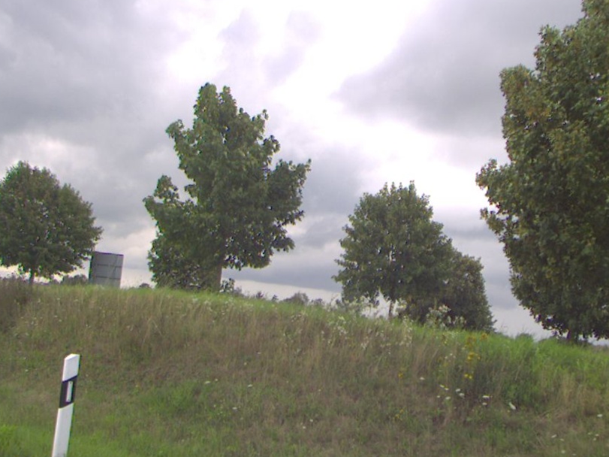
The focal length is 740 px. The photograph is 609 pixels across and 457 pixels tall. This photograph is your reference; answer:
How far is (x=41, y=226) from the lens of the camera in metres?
59.1

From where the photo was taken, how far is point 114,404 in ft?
32.2

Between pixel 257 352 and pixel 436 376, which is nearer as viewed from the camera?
pixel 436 376

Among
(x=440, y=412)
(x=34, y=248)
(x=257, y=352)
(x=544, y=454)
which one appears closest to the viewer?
(x=544, y=454)

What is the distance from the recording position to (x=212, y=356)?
35.0ft

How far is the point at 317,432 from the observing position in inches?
330

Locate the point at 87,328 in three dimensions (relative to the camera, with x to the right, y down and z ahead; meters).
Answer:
(-3.58, 1.60, 12.28)

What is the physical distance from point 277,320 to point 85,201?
54972mm

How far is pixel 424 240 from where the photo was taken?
42.5 meters

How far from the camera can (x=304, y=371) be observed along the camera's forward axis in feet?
31.9

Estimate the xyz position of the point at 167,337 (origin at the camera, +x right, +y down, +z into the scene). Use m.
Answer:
(-2.09, 1.61, 11.31)

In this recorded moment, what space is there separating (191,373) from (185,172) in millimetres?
9862

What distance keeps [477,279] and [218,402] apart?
5622cm

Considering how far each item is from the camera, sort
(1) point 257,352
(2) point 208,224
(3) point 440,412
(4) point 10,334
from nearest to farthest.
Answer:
(3) point 440,412 → (1) point 257,352 → (4) point 10,334 → (2) point 208,224

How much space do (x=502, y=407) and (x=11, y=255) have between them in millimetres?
58181

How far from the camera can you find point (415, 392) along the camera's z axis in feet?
28.4

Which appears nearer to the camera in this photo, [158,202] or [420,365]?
[420,365]

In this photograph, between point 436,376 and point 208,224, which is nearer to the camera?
point 436,376

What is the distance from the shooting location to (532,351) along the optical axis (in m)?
8.82

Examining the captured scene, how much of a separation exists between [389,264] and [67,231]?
3102cm

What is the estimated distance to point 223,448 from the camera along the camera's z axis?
8295mm

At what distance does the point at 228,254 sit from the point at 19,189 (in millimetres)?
47035

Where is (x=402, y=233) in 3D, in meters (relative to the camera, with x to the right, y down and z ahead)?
(5.49, 0.29, 41.54)
